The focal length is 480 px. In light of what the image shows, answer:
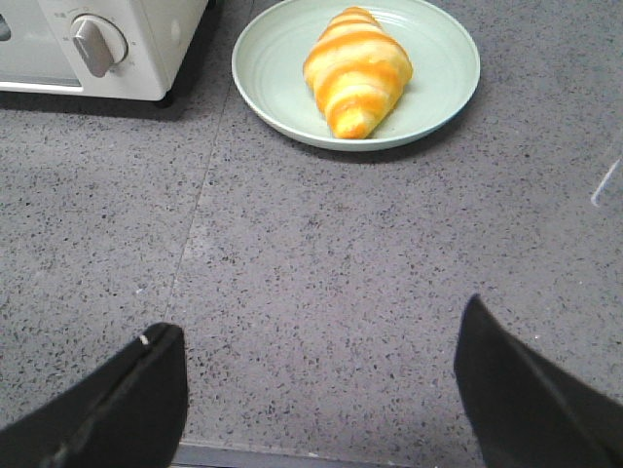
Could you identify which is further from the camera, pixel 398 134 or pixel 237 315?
pixel 398 134

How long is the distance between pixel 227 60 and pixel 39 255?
22.7 cm

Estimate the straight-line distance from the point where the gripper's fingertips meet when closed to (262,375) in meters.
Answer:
0.164

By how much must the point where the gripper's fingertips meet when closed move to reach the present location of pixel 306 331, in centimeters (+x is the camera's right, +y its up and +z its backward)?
(-0.4, -3.2, -16.6)

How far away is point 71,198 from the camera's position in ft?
1.132

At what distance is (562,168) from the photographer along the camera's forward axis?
1.144 feet

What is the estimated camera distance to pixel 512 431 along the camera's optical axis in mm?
87

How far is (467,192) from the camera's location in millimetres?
338

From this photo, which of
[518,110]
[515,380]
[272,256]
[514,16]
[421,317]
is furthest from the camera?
[514,16]

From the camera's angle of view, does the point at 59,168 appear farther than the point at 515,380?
Yes

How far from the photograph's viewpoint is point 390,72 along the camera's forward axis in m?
0.353

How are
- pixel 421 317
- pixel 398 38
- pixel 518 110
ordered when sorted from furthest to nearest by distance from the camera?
pixel 398 38 > pixel 518 110 > pixel 421 317

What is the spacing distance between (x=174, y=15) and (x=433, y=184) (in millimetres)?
227

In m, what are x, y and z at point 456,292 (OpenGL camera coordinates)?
(0.090, -0.043, -0.294)

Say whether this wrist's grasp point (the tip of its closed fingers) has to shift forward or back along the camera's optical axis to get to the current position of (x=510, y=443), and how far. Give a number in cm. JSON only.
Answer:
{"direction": "back", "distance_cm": 2.8}

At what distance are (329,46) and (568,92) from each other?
202mm

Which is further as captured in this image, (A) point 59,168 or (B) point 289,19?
(B) point 289,19

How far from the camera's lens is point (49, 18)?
12.23 inches

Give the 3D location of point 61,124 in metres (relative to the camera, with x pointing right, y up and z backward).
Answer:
(-0.198, 0.079, -0.389)

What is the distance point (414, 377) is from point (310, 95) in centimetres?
23.6

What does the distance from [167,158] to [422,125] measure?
0.640 ft

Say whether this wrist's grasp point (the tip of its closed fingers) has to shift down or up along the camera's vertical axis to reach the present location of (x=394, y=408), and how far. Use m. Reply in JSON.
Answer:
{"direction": "down", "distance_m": 0.067}

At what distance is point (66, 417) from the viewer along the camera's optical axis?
7.5 centimetres

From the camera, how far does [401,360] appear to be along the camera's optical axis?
27.1cm

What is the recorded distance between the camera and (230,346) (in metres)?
0.279

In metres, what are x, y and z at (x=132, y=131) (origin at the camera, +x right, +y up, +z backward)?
(-0.139, 0.073, -0.383)

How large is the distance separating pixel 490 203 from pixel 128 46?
0.873 ft
